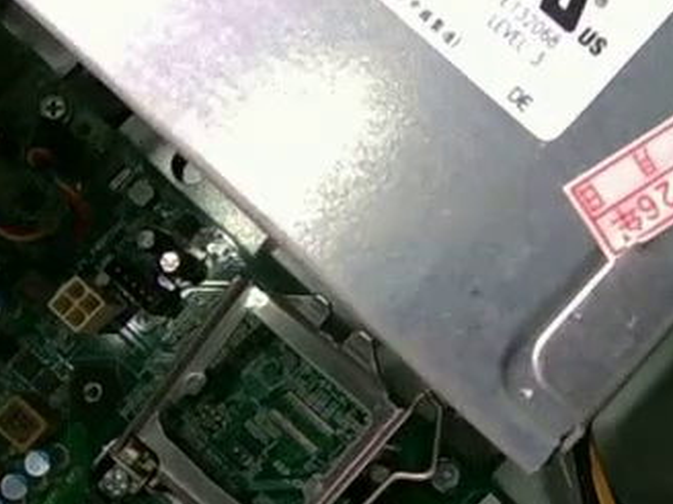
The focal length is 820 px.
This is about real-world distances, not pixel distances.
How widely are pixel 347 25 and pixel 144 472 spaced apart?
16.0 cm

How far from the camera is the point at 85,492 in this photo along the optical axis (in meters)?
0.20

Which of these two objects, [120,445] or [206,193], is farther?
[206,193]

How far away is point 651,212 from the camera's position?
0.06 m

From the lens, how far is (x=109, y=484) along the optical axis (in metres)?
0.20

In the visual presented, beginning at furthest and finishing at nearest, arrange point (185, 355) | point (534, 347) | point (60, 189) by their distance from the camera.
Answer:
point (60, 189), point (185, 355), point (534, 347)

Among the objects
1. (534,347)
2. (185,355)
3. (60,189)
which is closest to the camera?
(534,347)

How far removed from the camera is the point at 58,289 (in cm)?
20.8

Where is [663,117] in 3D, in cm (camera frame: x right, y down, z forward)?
(2.5, -1.0, 5.9)

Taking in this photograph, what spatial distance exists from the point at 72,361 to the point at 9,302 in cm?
2.1

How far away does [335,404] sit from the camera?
7.82 inches

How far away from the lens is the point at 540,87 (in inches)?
2.38

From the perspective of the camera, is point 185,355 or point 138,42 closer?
point 138,42

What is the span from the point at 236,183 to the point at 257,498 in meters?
0.15

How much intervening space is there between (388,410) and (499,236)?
0.12 metres

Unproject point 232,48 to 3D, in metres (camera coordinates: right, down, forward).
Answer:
(-0.008, -0.015, 0.063)

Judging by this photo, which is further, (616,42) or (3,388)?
(3,388)

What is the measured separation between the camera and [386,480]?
0.594ft

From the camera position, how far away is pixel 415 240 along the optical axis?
0.06 m

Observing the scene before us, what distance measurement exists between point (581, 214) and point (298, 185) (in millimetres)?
21

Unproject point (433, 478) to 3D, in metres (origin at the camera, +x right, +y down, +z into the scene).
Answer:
(0.023, 0.055, 0.192)

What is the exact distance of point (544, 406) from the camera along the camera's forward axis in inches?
2.27
